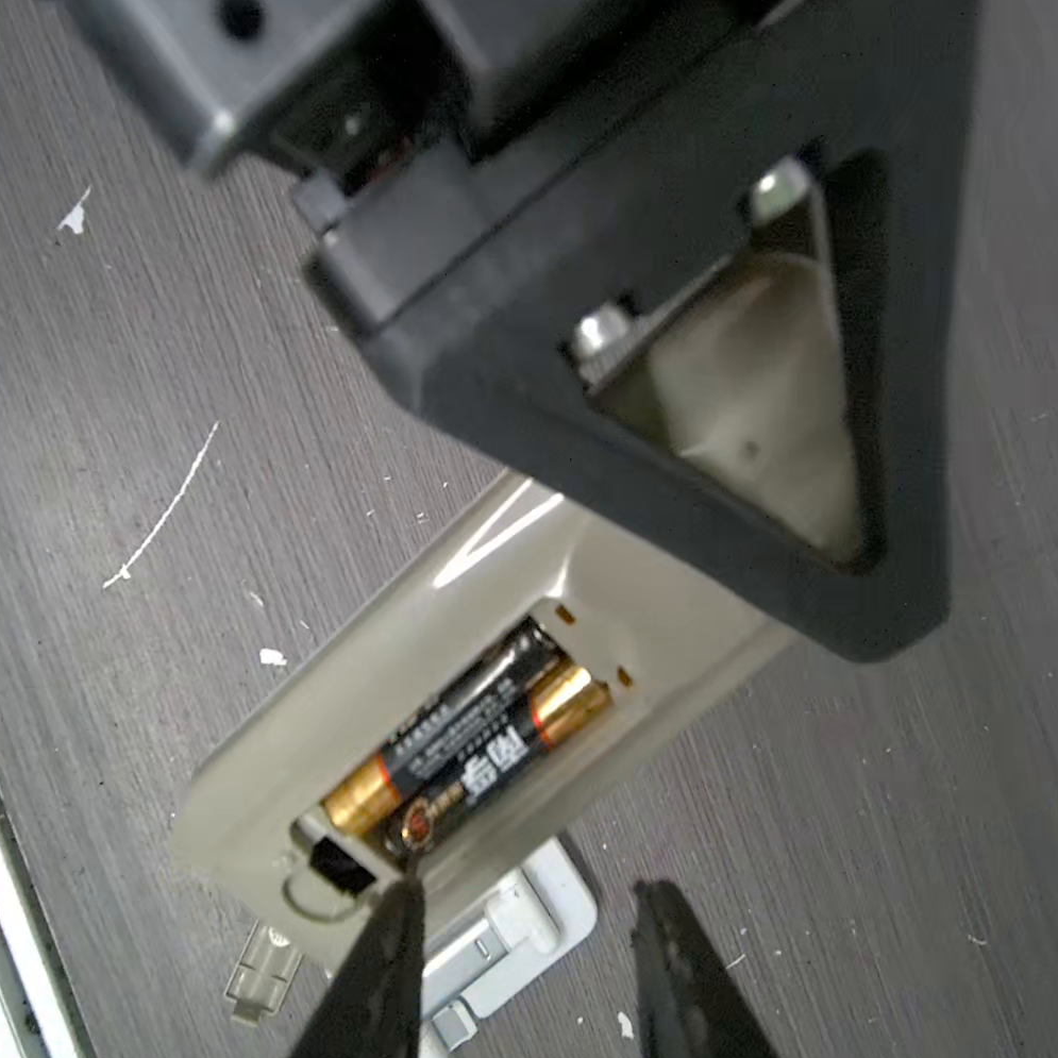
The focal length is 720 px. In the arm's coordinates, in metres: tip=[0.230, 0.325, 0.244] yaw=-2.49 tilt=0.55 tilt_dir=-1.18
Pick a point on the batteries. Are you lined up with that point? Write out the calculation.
Batteries: pixel (472, 732)
Going straight down, the gripper lands at: (507, 843)
Error right in the picture ≈ -0.006 m
Error up in the picture ≈ 0.018 m
Picture right, in the arm's axes = (cos(yaw), sin(yaw)) = (cos(-2.49), sin(-2.49)) = (-0.795, -0.606)
Picture up, in the arm's axes = (-sin(yaw), cos(yaw)) = (0.606, -0.795)
Move = error right × picture right + error up × picture up = -0.006 × (-0.795, -0.606) + 0.018 × (0.606, -0.795) = (0.016, -0.011) m
New position = tip + move = (0.230, 0.325) + (0.016, -0.011) = (0.246, 0.314) m
Distance to move = √(0.016² + (-0.011)²) = 0.019 m
Lined up (within 0.02 m)? 0.019 < 0.02, so yes
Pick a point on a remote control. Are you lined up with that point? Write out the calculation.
Remote control: pixel (501, 560)
Going straight down, the gripper lands at: (507, 843)
Error right in the picture ≈ -0.003 m
Error up in the picture ≈ 0.044 m
Picture right, in the arm's axes = (cos(yaw), sin(yaw)) = (cos(-2.49), sin(-2.49)) = (-0.795, -0.606)
Picture up, in the arm's axes = (-sin(yaw), cos(yaw)) = (0.606, -0.795)
Move = error right × picture right + error up × picture up = -0.003 × (-0.795, -0.606) + 0.044 × (0.606, -0.795) = (0.029, -0.033) m
New position = tip + move = (0.230, 0.325) + (0.029, -0.033) = (0.259, 0.292) m
Distance to move = √(0.029² + (-0.033)²) = 0.044 m
Lined up (within 0.02 m)? 0.044 ≥ 0.02, so no
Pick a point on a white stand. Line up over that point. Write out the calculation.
White stand: pixel (550, 907)
Going straight down, the gripper lands at: (507, 843)
Error right in the picture ≈ 0.045 m
Error up in the picture ≈ -0.102 m
Picture right, in the arm's axes = (cos(yaw), sin(yaw)) = (cos(-2.49), sin(-2.49)) = (-0.795, -0.606)
Picture up, in the arm's axes = (-sin(yaw), cos(yaw)) = (0.606, -0.795)
Move = error right × picture right + error up × picture up = 0.045 × (-0.795, -0.606) + (-0.102) × (0.606, -0.795) = (-0.098, 0.054) m
New position = tip + move = (0.230, 0.325) + (-0.098, 0.054) = (0.132, 0.379) m
Distance to move = √((-0.098)² + 0.054²) = 0.112 m
Lined up already (within 0.02 m)? 0.112 ≥ 0.02, so no
